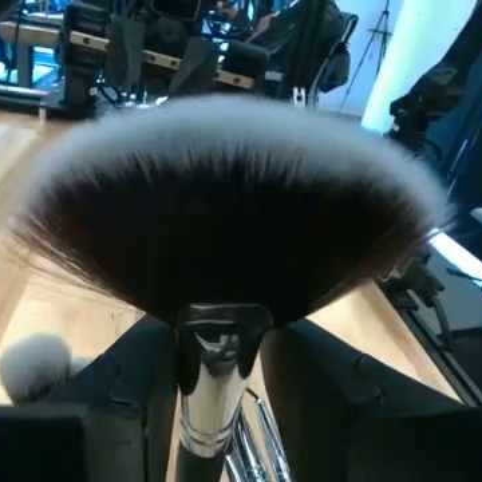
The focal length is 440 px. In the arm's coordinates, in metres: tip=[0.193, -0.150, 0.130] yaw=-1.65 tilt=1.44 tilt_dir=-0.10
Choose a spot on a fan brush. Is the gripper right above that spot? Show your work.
Fan brush: pixel (226, 216)
Going straight down, the gripper lands: below the image
Error right in the image ≈ -0.007 m
Error up in the image ≈ -0.018 m (measured in the arm's xy plane; from this camera angle, the point appears above the landing spot)
Image right, in the arm's axes = (cos(yaw), sin(yaw)) = (cos(-1.65), sin(-1.65)) = (-0.079, -0.997)
Image up, in the arm's axes = (-sin(yaw), cos(yaw)) = (0.997, -0.079)
Move = error right × image right + error up × image up = -0.007 × (-0.079, -0.997) + (-0.018) × (0.997, -0.079) = (-0.017, 0.008) m
Target = tip + move = (0.193, -0.150) + (-0.017, 0.008) = (0.176, -0.142) m
Distance to move = √((-0.017)² + 0.008²) = 0.019 m
Lined up (within 0.02 m)? 0.019 < 0.02, so yes
